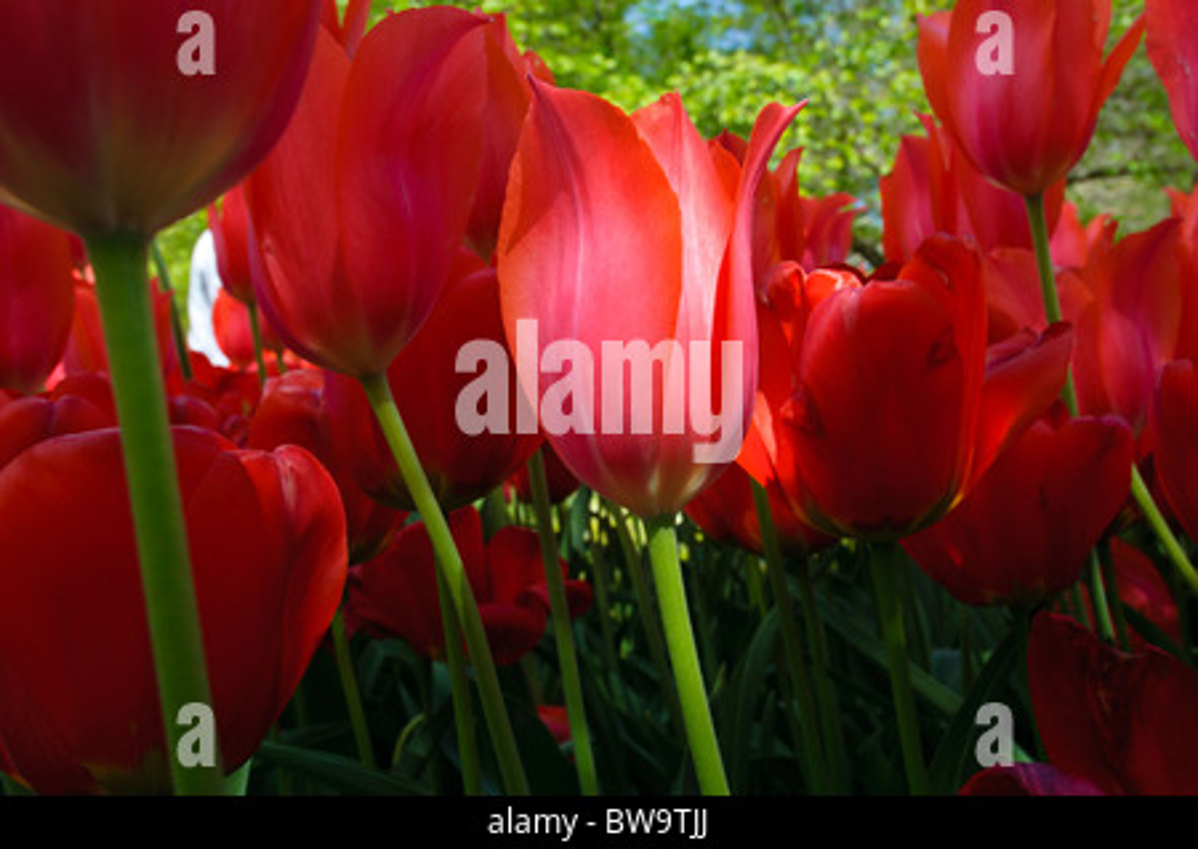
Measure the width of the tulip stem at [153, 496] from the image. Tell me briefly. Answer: 0.7 centimetres wide.
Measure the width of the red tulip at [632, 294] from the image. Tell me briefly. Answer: 4.6 centimetres wide.
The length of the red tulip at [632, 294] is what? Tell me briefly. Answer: About 7.6 centimetres, I think.
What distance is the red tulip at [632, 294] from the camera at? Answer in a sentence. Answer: It's roughly 34.7 centimetres from the lens.
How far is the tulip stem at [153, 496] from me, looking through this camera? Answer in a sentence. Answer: The depth is 26.9 centimetres.
